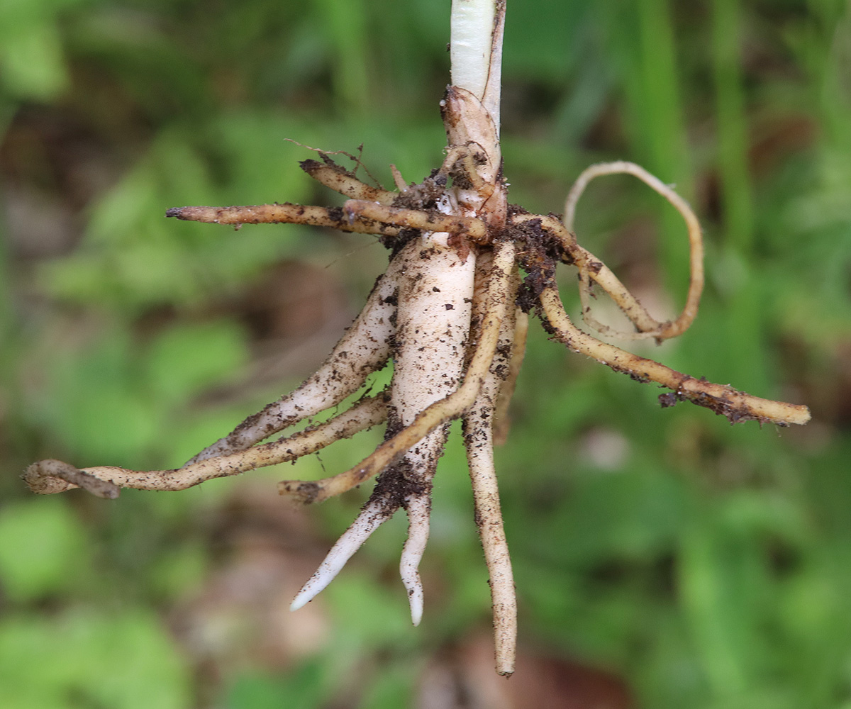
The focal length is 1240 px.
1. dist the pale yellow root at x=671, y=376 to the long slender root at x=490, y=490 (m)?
0.02 meters
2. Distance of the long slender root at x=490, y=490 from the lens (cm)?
13 centimeters
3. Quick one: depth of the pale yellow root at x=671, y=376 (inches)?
5 inches
